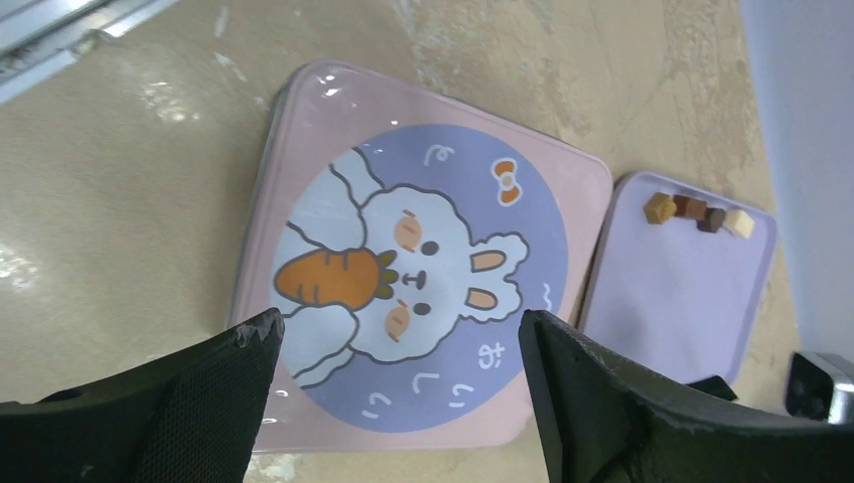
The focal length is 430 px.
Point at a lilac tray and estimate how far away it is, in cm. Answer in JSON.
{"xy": [428, 211], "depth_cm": 21.8}
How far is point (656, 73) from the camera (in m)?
0.367
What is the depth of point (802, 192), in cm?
50.8
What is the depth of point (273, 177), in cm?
18.1
